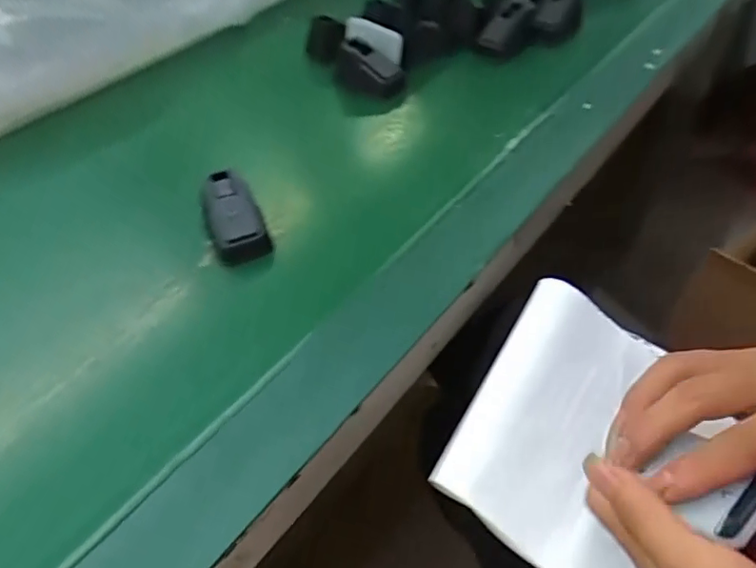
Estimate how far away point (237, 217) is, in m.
0.397
